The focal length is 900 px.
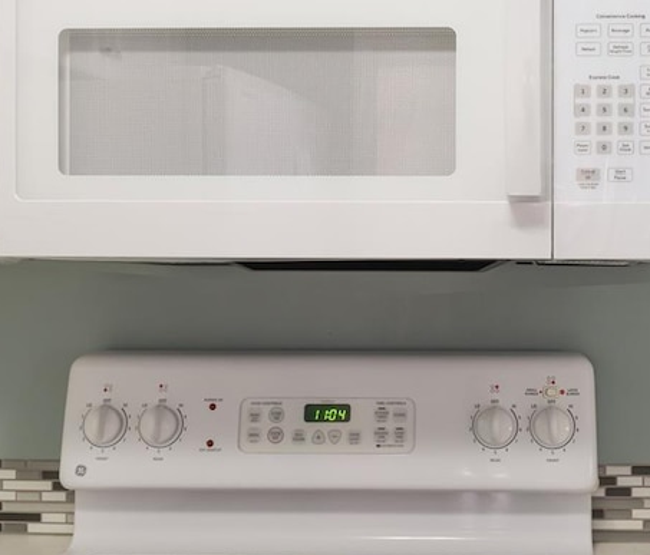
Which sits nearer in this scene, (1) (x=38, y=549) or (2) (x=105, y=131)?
(2) (x=105, y=131)

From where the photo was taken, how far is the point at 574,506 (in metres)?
1.15

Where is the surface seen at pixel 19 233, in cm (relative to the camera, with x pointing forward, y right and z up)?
(87, -30, 4)

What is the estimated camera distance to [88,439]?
3.74 ft

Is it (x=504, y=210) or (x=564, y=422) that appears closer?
(x=504, y=210)

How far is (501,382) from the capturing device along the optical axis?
1.13 metres

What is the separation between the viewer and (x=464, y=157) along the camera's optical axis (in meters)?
0.85

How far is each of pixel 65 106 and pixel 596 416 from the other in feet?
2.53

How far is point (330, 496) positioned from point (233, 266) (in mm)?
329

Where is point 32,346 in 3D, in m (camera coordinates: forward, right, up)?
(1.26, -0.41, -0.10)

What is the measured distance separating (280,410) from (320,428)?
0.18 ft

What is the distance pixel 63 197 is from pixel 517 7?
1.53 ft

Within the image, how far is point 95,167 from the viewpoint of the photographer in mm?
875

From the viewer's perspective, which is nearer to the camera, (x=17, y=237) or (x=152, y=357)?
(x=17, y=237)

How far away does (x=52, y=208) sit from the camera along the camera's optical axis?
34.1 inches

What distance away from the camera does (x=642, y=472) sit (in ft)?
4.00

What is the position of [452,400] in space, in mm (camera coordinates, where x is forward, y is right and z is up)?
(1132, 160, -154)

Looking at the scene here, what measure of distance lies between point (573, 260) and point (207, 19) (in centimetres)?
42

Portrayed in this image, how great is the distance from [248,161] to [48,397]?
58cm

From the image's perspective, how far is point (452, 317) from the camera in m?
1.22

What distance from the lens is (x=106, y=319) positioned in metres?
1.25
